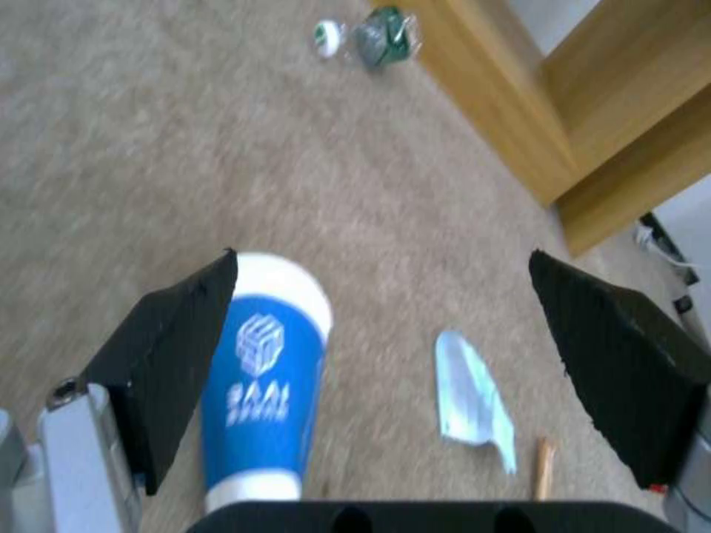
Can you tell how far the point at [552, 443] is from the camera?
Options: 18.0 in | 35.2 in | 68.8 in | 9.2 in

18.0 in

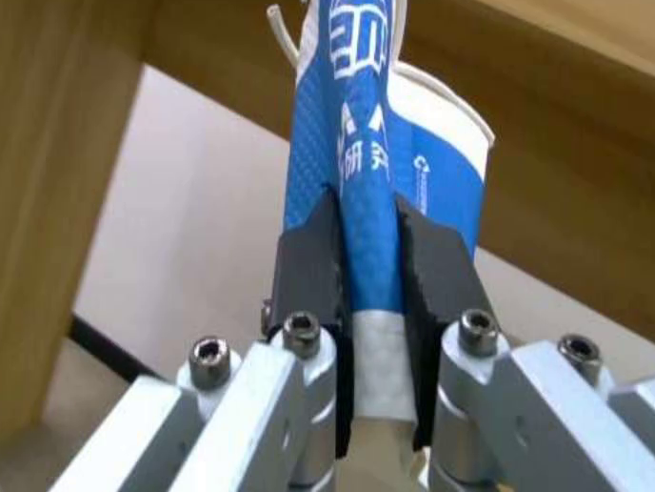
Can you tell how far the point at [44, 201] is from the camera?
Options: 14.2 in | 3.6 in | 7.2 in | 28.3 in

28.3 in

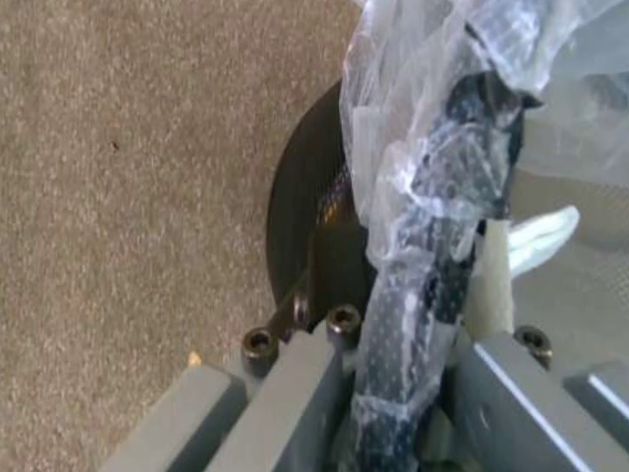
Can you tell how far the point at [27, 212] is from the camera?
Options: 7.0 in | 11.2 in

11.2 in

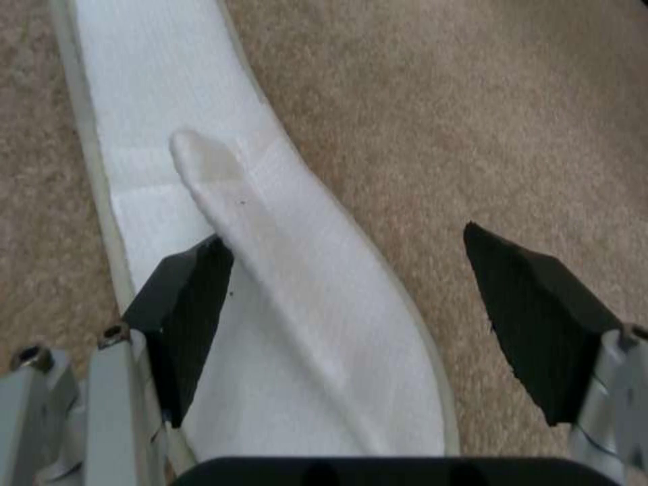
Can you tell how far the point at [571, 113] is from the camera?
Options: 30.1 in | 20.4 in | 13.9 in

13.9 in

